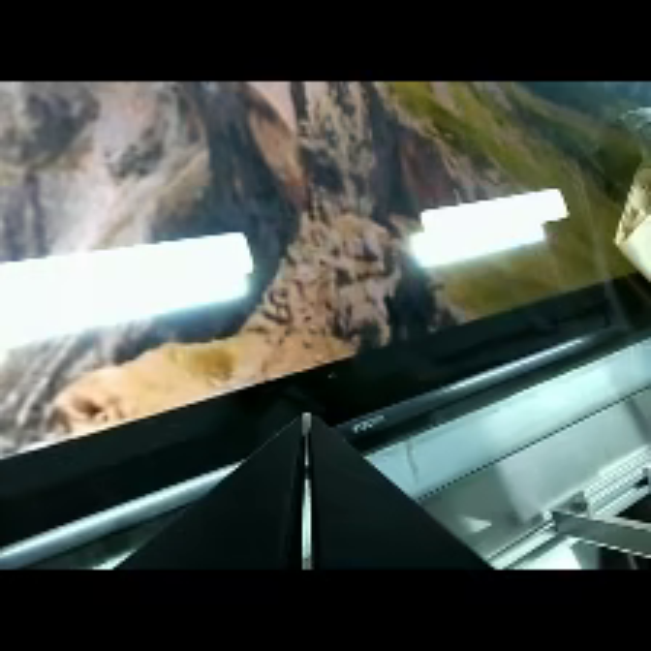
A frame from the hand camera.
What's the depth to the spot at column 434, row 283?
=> 0.538 m.
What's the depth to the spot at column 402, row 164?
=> 0.551 m.
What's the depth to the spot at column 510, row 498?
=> 0.517 m.
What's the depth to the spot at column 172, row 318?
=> 0.416 m.
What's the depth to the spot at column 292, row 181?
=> 0.488 m.
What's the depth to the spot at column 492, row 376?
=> 0.553 m.
